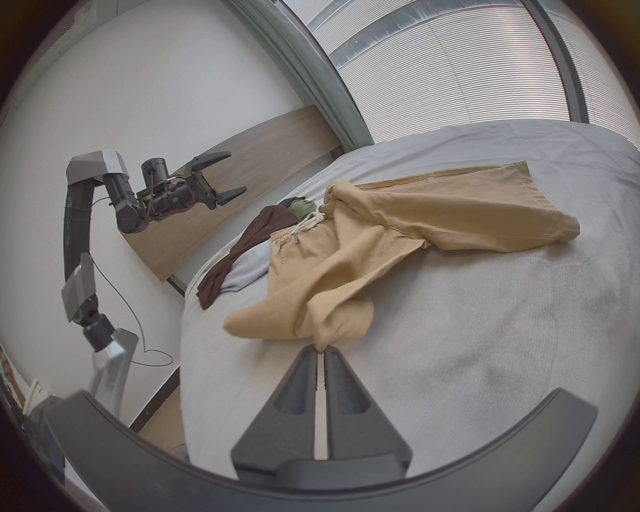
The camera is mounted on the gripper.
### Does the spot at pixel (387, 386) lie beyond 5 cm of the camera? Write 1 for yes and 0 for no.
1

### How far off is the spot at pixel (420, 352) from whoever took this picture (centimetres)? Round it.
approx. 12 cm

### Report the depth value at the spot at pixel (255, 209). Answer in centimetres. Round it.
approx. 95 cm

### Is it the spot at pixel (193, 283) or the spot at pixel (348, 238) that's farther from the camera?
the spot at pixel (193, 283)

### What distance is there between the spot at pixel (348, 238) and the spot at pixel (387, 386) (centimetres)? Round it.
approx. 18 cm

